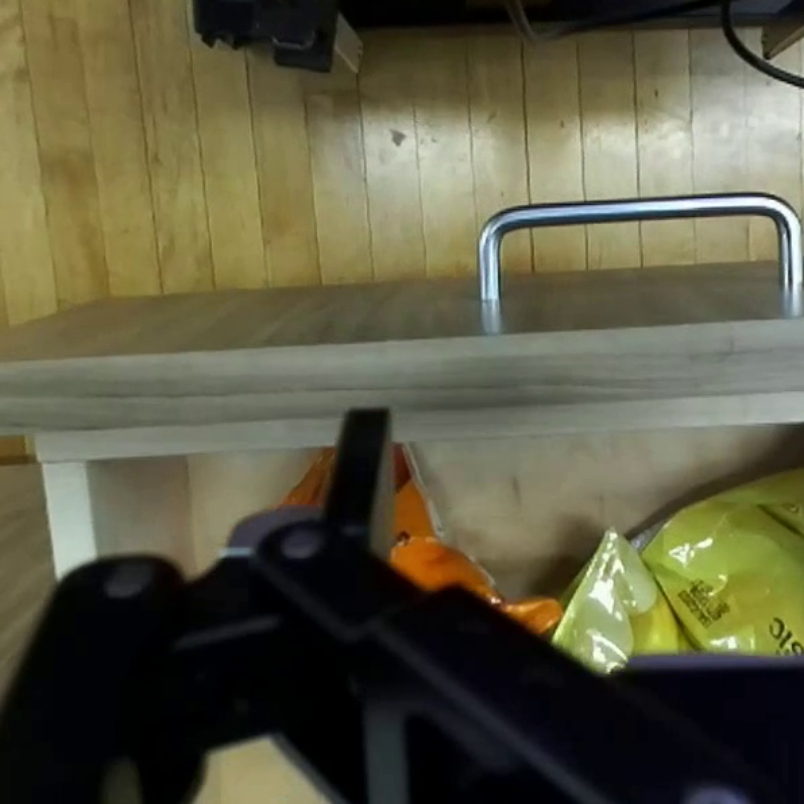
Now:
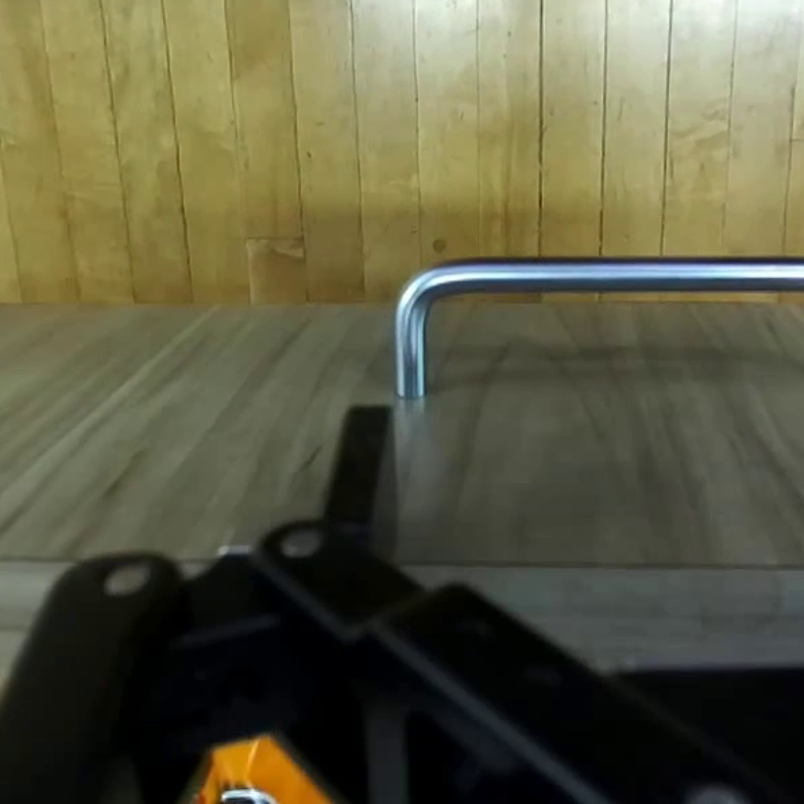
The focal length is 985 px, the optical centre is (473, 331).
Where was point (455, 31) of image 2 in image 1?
[455, 194]
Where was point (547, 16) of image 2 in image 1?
[532, 178]
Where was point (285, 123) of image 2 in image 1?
[311, 279]
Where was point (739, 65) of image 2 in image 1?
hidden
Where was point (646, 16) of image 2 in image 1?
[617, 173]
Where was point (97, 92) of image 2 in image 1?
[146, 261]
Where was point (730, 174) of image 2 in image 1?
hidden
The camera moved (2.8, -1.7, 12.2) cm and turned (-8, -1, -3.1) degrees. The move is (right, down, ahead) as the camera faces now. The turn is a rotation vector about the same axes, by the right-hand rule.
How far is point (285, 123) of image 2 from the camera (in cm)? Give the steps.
Match in image 1: (311, 279)
Lens distortion: small
With the camera's turn undone = (311, 279) rotated by (8, 1, 3.1) degrees = (333, 131)
Shift in x = 333 − 285 = 48 px
Pixels from centre = 333 − 473 = -140 px
Depth = (focal length × move right − pixels from centre × move ahead) ÷ shift = (985 × 2.8 − (-140) × 12.2) ÷ 48 = (2758 − (-1708)) ÷ 48 = 4466 ÷ 48 = 93.0 cm
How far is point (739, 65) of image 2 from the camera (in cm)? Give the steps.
Match in image 1: hidden, so can't triangulate
Estimated depth ≈ 89.9 cm
